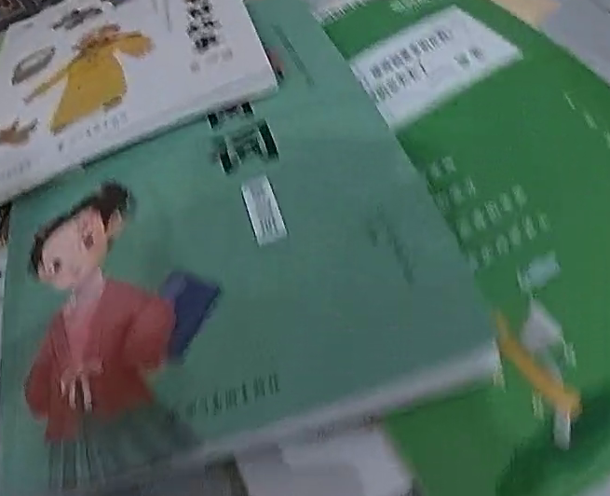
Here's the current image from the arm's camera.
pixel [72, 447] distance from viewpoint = 6.3in
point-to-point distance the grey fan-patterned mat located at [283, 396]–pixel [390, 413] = not in this picture
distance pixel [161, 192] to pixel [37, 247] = 2.4in
